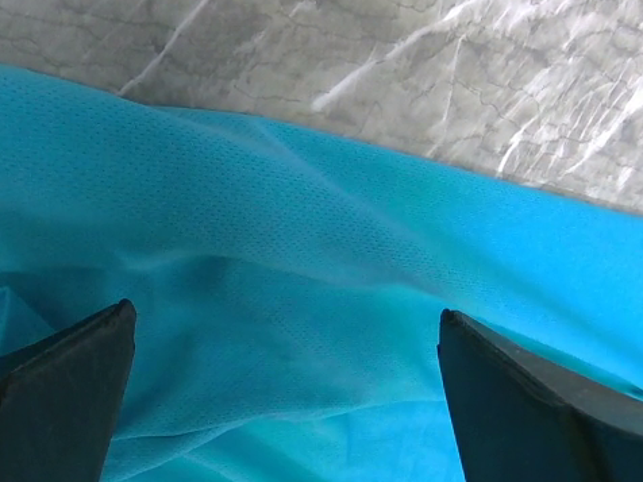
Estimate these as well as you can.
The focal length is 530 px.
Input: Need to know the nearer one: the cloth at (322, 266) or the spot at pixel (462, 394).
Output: The spot at pixel (462, 394)
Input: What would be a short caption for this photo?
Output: Blue fabric on a marbled surface
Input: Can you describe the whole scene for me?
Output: A piece of bright blue-teal fabric with soft folds covers most of the view. Behind it is a grey, marbled surface with pale streaks and thin dark lines. Two dark gripper fingers reach in from the lower corners.
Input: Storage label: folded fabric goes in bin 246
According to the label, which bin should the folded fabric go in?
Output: Bin 246
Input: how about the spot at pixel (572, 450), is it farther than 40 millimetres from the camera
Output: Yes
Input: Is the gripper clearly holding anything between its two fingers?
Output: No, its fingers are apart and nothing is clearly gripped between them.
